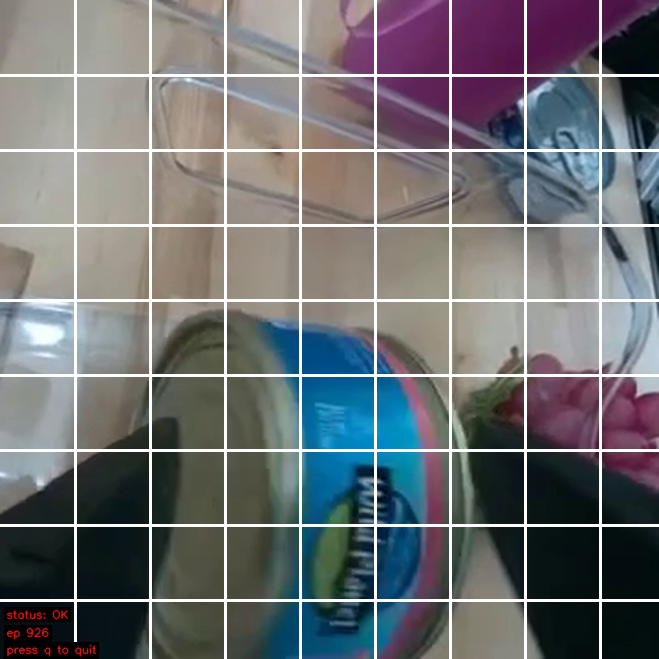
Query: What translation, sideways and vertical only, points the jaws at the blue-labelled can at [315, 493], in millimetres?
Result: 3 millimetres to the left, 3 millimetres down
